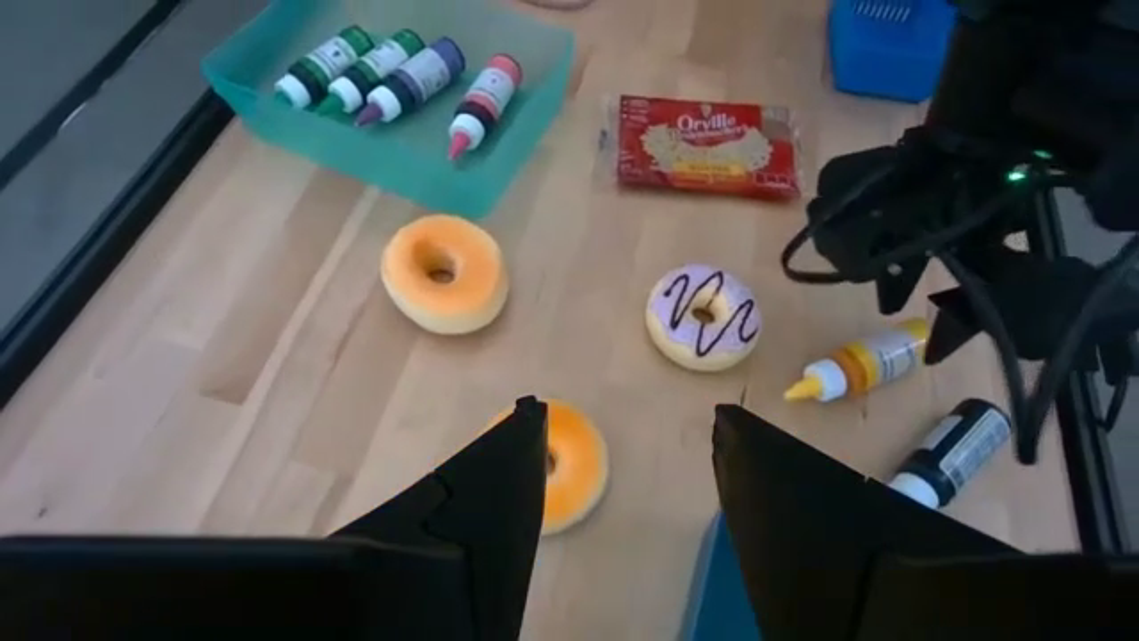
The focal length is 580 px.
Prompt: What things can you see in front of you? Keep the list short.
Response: Donuts, small bottles, teal tray, red packet, blue containers, robot arm

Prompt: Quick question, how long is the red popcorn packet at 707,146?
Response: Approx. 16.6 cm

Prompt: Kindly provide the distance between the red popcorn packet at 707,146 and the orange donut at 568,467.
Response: Approx. 31.8 cm

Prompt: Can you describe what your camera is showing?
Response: A wooden tabletop holds toy-like donuts, small colored bottles, a teal tray and a red packet, with black gripper fingers in the foreground and a dark robot arm on the right.

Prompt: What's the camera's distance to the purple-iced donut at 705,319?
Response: Approx. 41.7 cm

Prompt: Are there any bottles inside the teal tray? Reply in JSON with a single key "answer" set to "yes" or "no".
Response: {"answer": "yes"}

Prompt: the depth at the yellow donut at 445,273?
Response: Approx. 43.9 cm

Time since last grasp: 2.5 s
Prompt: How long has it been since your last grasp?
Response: It has been 2.5 seconds since my last grasp.

